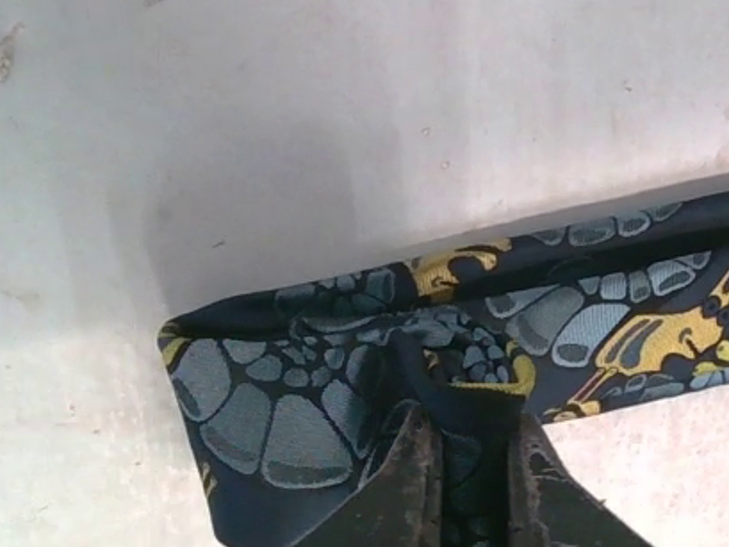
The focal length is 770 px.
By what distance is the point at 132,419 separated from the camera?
0.173 metres

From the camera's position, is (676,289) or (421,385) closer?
(421,385)

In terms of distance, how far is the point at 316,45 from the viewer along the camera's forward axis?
15.6 cm

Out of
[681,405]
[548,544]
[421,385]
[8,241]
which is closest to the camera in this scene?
[548,544]

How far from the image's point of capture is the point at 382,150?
16.5cm

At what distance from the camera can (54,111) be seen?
15.2cm

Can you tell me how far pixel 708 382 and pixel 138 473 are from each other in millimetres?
141

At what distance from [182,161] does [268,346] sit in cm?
4.1

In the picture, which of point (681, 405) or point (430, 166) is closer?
point (430, 166)

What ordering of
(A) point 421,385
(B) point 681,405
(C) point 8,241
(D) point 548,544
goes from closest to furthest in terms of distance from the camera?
(D) point 548,544, (A) point 421,385, (C) point 8,241, (B) point 681,405

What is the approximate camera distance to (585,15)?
0.536 feet

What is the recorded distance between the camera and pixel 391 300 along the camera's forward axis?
0.556 feet

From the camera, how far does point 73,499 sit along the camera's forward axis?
17.7 cm

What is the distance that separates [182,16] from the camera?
0.493ft

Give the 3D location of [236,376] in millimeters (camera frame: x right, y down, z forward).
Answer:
(-23, 19, 147)

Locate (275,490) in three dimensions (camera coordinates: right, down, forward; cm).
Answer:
(-1.6, 4.1, 14.6)

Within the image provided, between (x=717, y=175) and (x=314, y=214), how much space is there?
0.328 feet

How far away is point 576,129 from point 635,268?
0.036 meters

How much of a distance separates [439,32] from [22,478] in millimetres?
128

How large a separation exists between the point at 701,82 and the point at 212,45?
0.355 ft

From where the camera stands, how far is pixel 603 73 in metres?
0.168

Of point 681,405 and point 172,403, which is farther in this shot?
point 681,405

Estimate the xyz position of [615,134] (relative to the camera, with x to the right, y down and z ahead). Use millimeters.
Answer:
(58, -32, 174)
